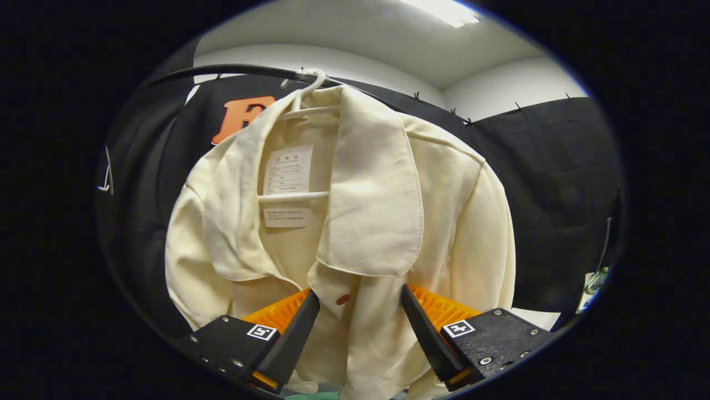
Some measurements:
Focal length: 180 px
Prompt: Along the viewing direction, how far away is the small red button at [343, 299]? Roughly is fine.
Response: 5 in or so.

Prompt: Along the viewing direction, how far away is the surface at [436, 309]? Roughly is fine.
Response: 3 in or so.

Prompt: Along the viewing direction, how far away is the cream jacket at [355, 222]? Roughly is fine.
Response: 4 in or so.

